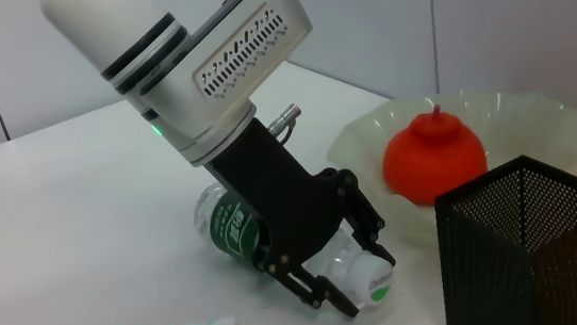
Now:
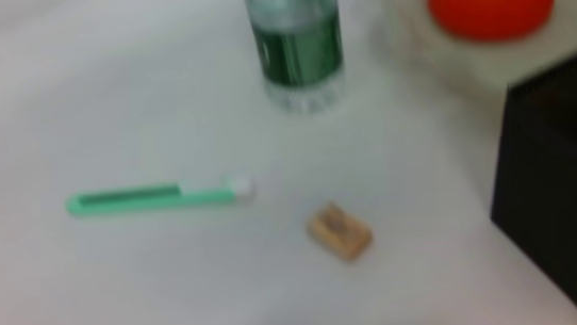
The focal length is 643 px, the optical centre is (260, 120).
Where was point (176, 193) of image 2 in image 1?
out of view
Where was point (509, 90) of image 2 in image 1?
[436, 202]
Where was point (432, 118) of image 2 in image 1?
[394, 264]
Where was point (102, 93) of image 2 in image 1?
[100, 262]
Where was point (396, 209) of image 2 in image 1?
out of view
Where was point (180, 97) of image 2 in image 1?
[171, 261]
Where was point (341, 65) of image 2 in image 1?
hidden
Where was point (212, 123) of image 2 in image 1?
[199, 279]
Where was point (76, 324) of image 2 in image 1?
out of view
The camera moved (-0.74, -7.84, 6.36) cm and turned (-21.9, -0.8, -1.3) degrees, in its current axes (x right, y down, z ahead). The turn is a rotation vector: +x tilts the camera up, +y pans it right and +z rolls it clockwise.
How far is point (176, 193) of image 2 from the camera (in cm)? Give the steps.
Same point in image 1: out of view, so can't triangulate
Depth by eye ≈ 42.1 cm
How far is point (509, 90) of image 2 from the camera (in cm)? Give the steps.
Same point in image 1: (436, 202)
Lens distortion: small
Corrected for the turn = (436, 202) rotated by (21.9, 0.8, 1.3) degrees = (451, -44)
Disparity in y = -44 − 90 = -134 px
Pixels from centre = -44 − 120 = -164 px
Depth = (focal length × move down − pixels from centre × move ahead) / disparity = (643 × (-7.84) − (-164) × 6.36) / (-134) = (-5041.12 − (-1043.04)) / (-134) = -3998.08 / (-134) = 29.8 cm
